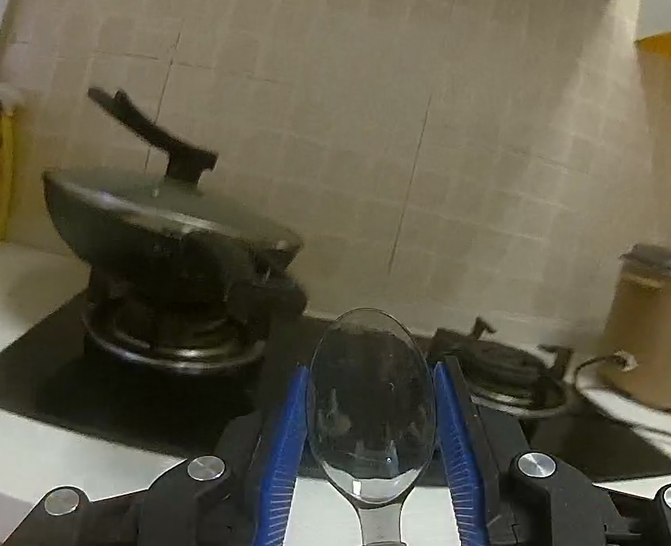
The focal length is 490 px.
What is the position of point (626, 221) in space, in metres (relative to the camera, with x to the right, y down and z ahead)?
(0.626, -0.108, 0.909)

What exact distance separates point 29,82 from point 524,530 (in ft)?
3.11

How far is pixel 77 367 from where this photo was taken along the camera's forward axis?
407 millimetres

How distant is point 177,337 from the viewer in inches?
19.59

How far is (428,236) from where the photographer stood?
2.818 feet

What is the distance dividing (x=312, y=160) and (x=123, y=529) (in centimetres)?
77.3

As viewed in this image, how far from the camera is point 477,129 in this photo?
829 millimetres

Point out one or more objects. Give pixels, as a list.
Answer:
- metal spoon (372, 403)

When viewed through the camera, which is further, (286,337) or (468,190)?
(468,190)

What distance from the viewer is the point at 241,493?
3.11 inches

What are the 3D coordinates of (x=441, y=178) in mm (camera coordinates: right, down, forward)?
(188, -168, 840)

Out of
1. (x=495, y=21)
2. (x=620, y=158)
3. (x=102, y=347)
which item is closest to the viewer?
(x=102, y=347)

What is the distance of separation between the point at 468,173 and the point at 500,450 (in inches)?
32.17

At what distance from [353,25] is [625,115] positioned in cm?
60.3

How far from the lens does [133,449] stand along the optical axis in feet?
1.06

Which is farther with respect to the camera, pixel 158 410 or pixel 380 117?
pixel 380 117

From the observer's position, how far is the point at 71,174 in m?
0.43

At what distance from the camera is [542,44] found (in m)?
0.81
